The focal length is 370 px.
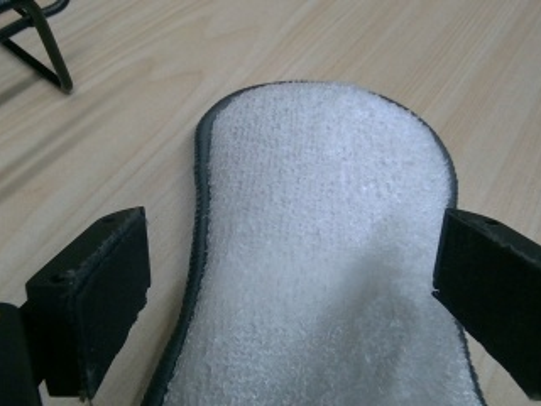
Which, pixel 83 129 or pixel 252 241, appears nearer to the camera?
pixel 252 241

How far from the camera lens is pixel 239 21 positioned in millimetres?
182

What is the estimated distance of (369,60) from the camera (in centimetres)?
18.3

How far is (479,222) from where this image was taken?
0.273 ft

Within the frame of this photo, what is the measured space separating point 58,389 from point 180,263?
64 mm

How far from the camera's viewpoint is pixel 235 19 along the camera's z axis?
0.182m

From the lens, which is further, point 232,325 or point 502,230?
point 232,325

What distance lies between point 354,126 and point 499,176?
74 mm

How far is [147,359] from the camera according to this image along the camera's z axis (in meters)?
0.111

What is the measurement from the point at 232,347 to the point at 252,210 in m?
0.042

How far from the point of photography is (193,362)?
0.100 meters

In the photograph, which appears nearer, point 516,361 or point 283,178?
point 516,361

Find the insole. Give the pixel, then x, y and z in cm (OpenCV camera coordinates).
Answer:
(325, 246), at (1.7, 1.4, 11.6)

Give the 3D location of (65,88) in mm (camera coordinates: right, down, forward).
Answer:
(-82, -45, 143)

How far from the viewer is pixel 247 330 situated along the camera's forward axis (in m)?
0.102

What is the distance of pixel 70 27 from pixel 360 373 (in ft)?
0.600

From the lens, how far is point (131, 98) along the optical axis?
15.2 centimetres

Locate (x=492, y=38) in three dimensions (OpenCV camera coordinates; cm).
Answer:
(12.3, -9.1, 20.5)
